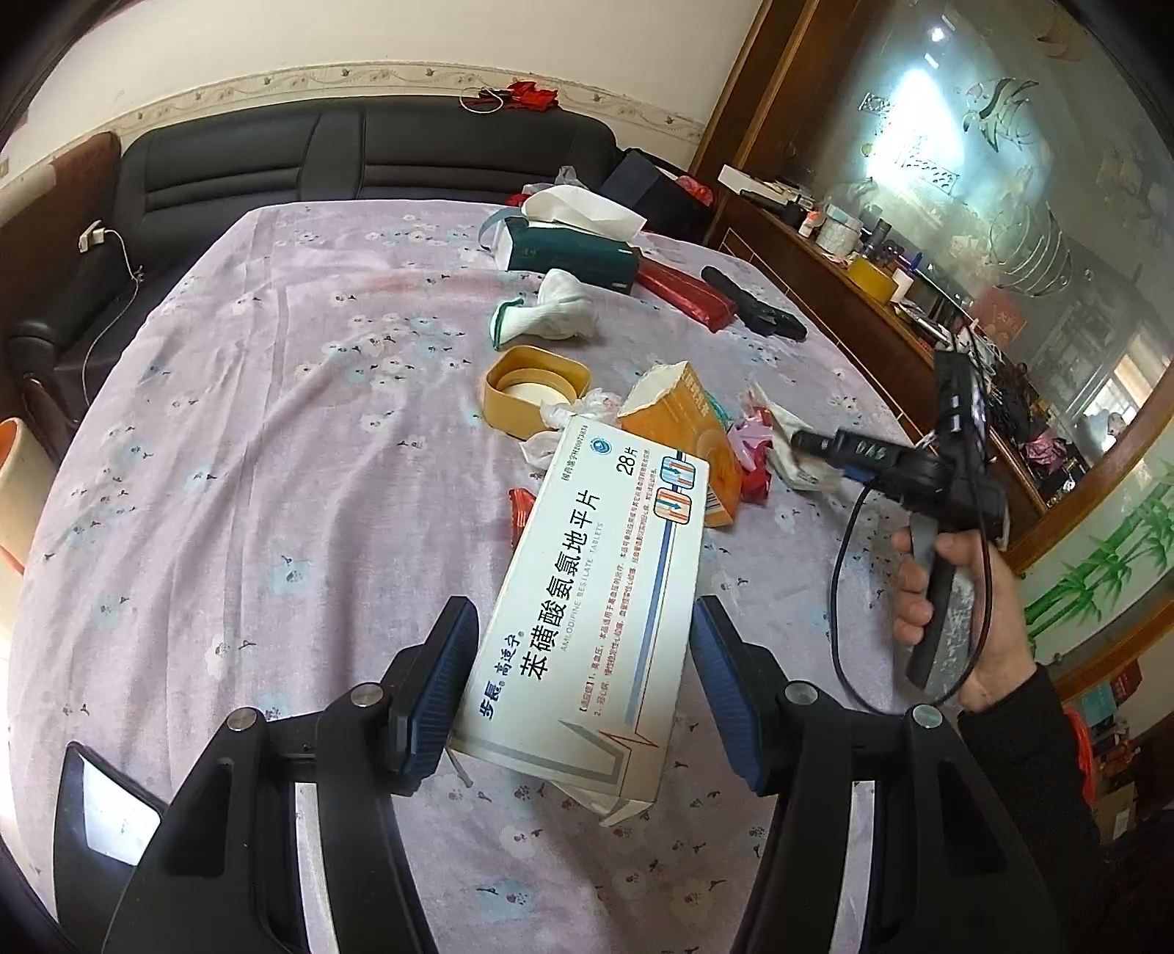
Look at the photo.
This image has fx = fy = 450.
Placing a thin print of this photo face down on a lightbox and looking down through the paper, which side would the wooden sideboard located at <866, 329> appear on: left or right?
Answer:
Left
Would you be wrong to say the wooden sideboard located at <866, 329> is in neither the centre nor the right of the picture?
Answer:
Yes
